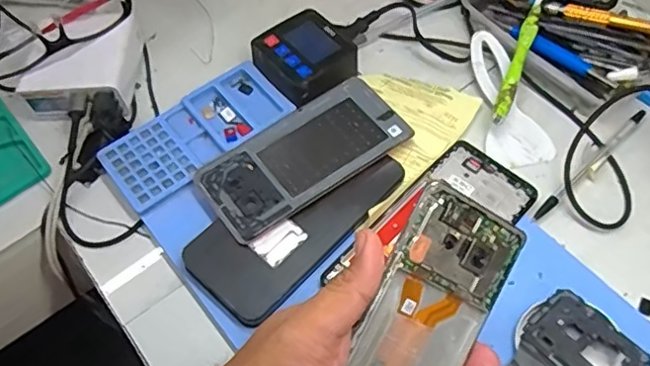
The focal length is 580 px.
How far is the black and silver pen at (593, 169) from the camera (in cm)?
44.6
